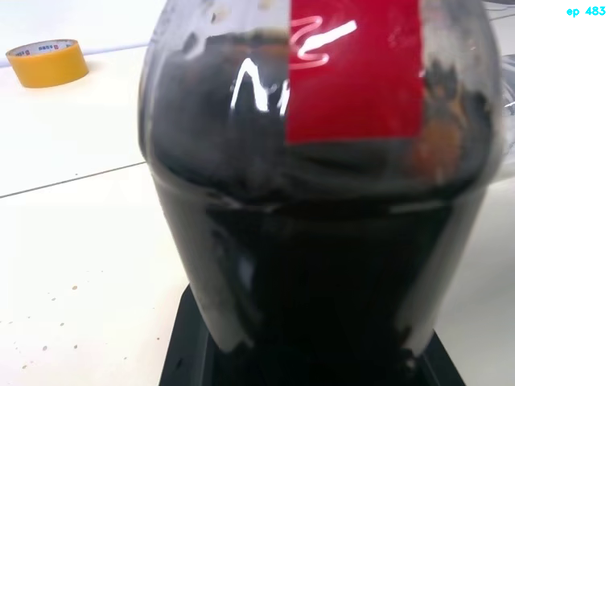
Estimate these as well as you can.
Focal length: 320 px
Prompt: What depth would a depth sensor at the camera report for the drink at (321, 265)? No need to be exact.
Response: 4 inches

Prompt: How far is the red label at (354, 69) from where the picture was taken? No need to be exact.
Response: 5 inches

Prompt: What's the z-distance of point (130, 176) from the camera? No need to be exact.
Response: 9 inches

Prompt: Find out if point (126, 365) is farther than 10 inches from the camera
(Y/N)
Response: N

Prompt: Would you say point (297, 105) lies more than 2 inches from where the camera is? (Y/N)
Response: Y

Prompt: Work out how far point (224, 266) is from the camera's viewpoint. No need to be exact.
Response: 4 inches

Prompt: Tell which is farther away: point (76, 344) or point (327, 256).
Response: point (76, 344)

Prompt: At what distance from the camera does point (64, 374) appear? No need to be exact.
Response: 5 inches

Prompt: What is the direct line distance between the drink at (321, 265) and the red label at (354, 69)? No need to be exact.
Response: 3 inches

